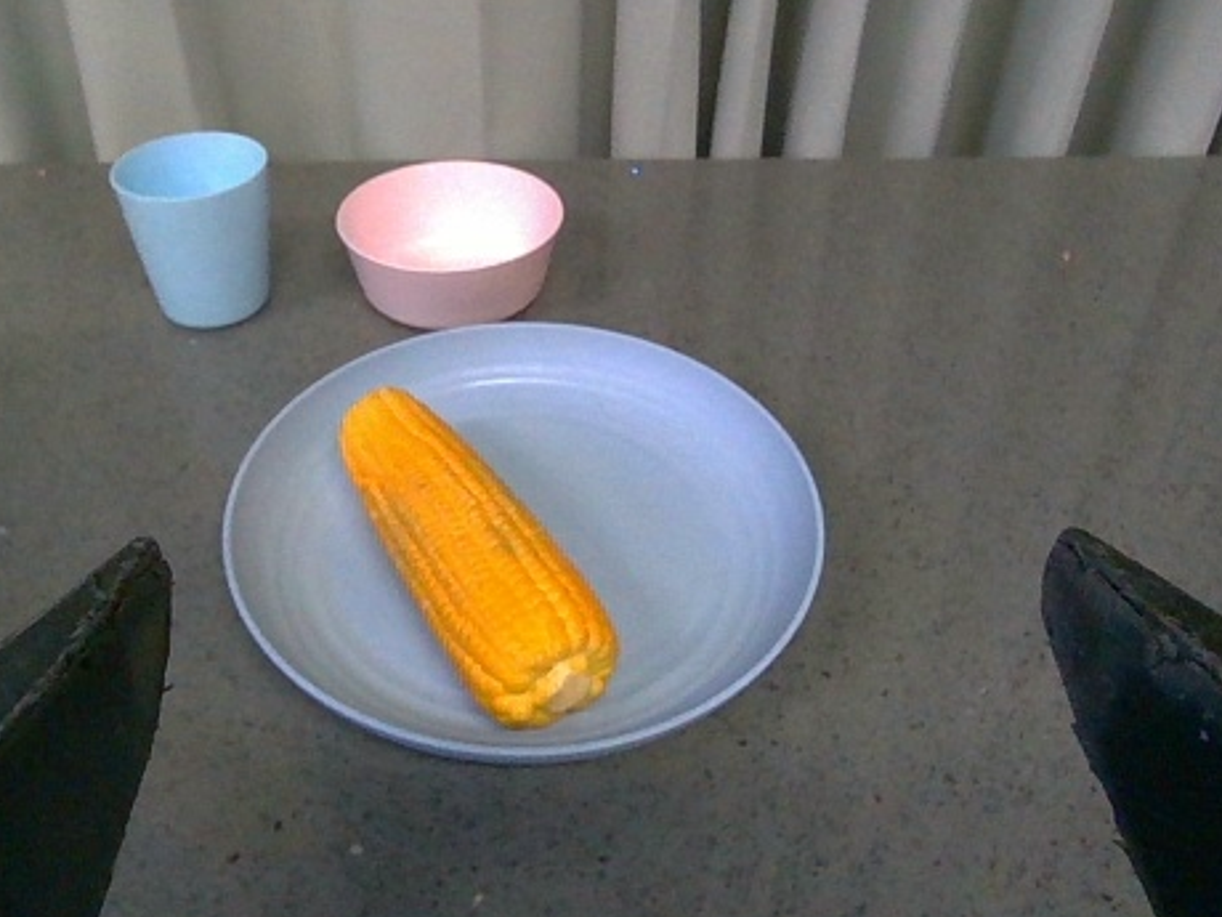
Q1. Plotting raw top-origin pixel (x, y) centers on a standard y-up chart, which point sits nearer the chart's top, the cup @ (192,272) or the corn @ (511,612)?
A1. The corn

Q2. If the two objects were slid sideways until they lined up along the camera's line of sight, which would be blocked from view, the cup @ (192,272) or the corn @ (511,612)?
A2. The cup

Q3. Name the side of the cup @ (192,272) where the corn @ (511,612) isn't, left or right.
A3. Left

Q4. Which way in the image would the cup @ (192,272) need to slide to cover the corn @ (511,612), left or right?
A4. Right

